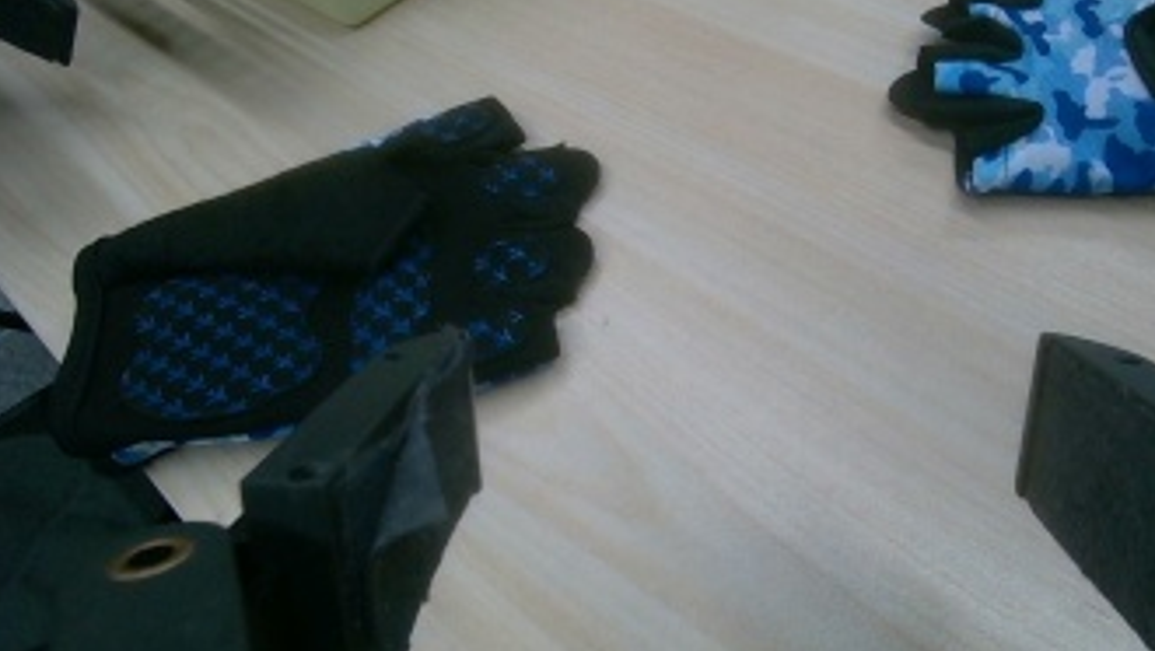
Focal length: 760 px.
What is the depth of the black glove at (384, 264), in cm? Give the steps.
Real size ≈ 11.8 cm
Endpoints: (73, 339), (576, 219)
Size in pixels = √((576 - 73)² + (339 - 219)²) = 517 px
Depth = focal length × real size / size in pixels = 760 × 11.8 / 517 = 17.3 cm
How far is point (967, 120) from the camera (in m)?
0.186
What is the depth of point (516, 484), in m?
0.153
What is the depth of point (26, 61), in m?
0.272
